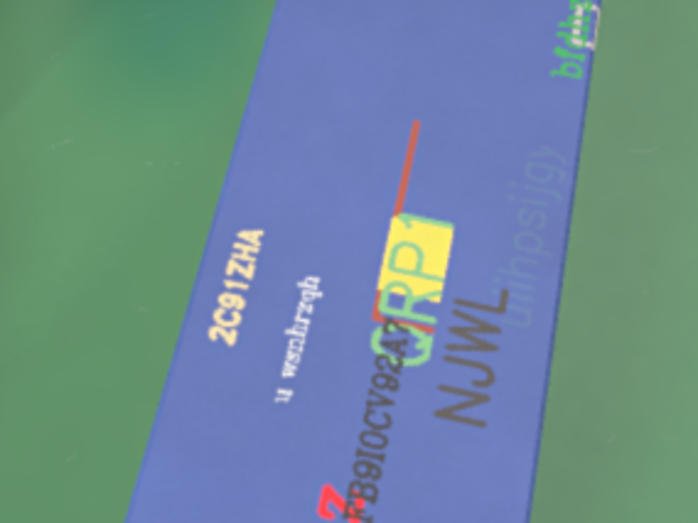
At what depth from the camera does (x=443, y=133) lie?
29.6cm

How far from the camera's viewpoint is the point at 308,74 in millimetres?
301

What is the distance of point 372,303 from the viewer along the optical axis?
27.3 centimetres

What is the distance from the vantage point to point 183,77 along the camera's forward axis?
2.211ft

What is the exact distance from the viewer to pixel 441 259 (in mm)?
280

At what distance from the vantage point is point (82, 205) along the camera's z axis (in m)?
0.631
